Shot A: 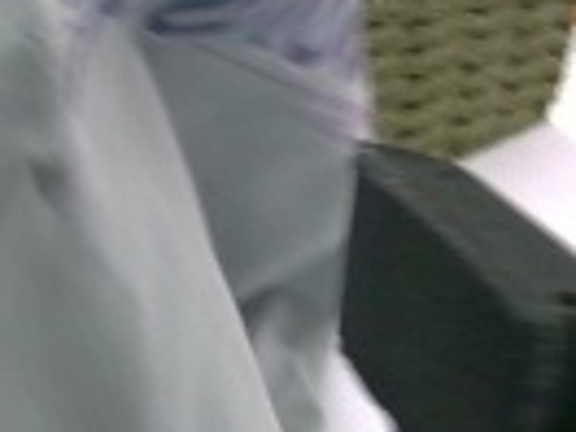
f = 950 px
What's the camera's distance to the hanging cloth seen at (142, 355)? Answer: 14.5 cm.
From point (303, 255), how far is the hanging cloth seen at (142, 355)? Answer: Close to 8.3 cm.
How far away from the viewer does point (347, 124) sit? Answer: Looks like 20.6 cm.
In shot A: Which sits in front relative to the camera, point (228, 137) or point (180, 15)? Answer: The closer one is point (180, 15).
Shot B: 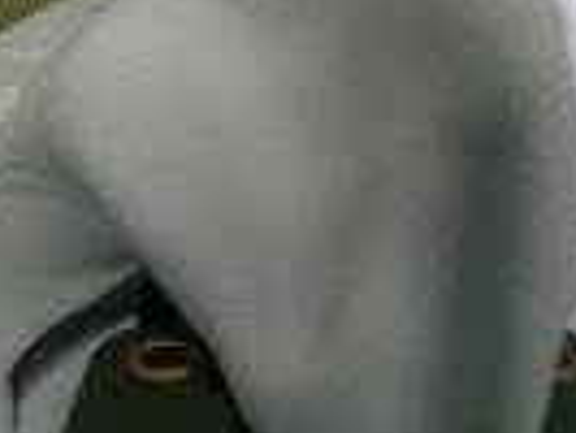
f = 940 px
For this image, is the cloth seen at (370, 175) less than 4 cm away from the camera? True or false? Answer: false
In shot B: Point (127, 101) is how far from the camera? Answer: I'd estimate 8.8 cm.
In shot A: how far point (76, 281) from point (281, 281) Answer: Around 9.2 cm.
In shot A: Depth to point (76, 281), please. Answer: Somewhere near 14.0 cm.
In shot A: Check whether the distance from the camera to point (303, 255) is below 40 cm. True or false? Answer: true
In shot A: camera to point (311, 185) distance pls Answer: Depth: 21.2 cm.
